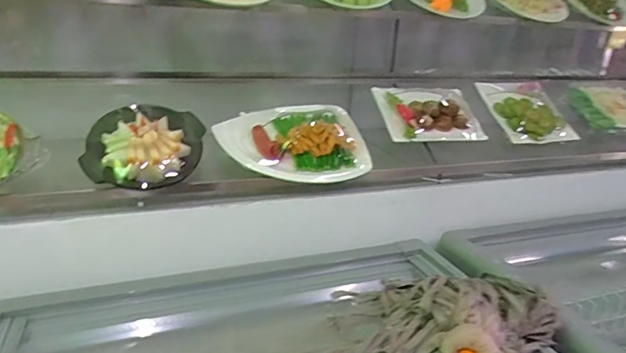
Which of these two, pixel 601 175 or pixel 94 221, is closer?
pixel 94 221

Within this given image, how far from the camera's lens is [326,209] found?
3.617 feet

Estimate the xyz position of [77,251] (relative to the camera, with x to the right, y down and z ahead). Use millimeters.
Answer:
(-475, 151, 933)

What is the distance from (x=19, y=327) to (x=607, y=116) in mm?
1597

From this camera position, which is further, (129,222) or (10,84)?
(10,84)

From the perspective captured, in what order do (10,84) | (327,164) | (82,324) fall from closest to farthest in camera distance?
1. (82,324)
2. (327,164)
3. (10,84)

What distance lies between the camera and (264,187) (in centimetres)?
100.4

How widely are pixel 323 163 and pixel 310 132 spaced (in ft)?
0.266

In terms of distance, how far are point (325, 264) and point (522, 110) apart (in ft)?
2.551

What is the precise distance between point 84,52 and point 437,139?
1.233 meters

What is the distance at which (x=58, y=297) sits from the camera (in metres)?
0.852

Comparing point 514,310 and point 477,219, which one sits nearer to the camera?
point 514,310

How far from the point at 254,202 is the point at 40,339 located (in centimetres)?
46.3

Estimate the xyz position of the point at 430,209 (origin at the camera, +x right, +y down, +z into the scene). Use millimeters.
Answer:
(321, 89, 1262)

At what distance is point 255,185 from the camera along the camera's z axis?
1.000 metres

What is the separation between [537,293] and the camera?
0.799m

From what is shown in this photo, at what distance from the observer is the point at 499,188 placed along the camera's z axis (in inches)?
49.32

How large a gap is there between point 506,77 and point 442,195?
566mm

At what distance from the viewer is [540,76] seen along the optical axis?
1.500m

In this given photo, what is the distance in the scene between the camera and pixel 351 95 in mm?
1480

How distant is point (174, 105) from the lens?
4.158 ft

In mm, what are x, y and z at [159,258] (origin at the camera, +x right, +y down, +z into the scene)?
(-336, 178, 1010)

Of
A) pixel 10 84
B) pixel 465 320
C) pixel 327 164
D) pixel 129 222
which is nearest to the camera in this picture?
pixel 465 320
